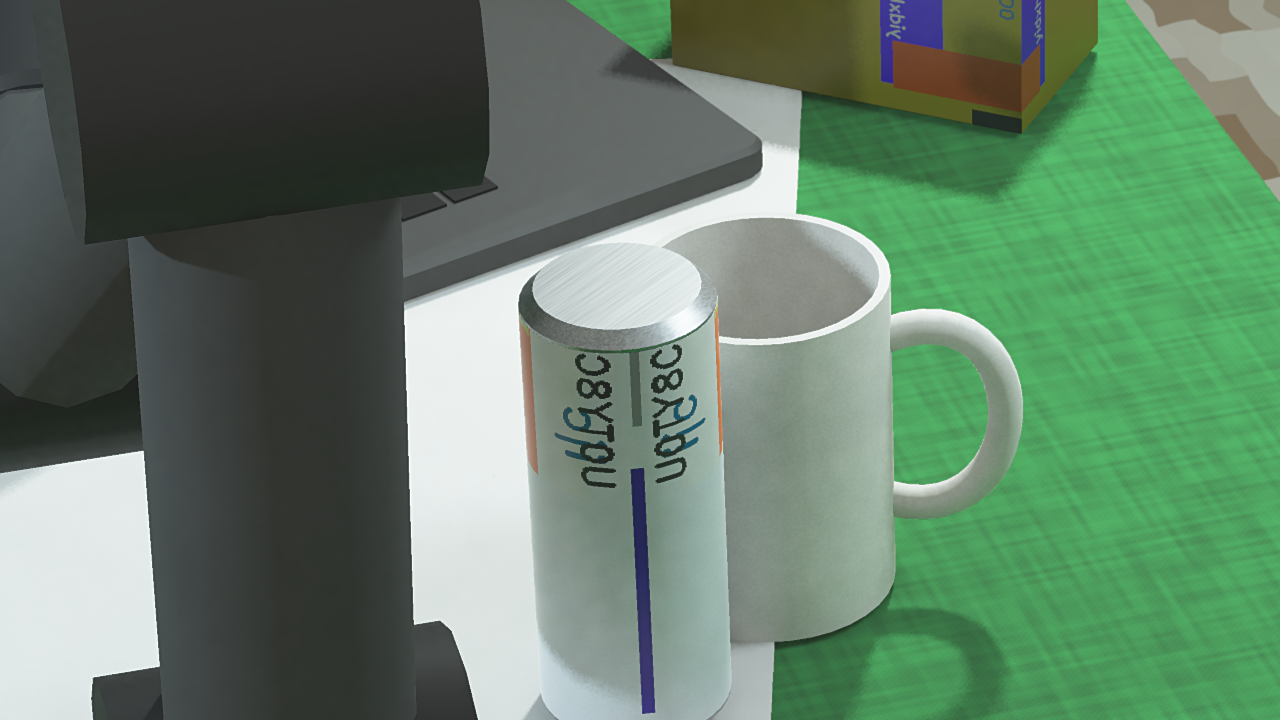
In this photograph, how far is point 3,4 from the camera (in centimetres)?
148.4

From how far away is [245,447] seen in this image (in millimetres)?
1195

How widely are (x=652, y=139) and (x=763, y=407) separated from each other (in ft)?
0.92

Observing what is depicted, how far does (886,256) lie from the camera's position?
1749mm

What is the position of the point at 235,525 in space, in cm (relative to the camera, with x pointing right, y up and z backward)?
(-8.8, -3.6, -121.1)

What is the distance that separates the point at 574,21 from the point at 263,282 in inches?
27.85

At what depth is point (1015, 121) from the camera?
1805 millimetres

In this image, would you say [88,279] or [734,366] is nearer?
[88,279]

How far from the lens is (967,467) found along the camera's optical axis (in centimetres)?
157.5

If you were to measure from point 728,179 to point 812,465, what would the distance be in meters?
0.26

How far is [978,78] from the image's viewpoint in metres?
1.80

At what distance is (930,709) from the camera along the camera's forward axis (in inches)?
60.56

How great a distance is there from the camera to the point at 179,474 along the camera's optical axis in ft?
3.97

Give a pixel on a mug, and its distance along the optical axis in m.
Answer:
(824,418), 1.531 m

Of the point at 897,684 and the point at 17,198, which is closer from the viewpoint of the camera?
the point at 17,198

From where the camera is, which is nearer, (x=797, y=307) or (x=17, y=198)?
(x=17, y=198)

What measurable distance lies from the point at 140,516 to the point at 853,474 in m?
0.22

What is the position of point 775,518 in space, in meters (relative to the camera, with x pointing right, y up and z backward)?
(0.038, -0.044, -1.543)
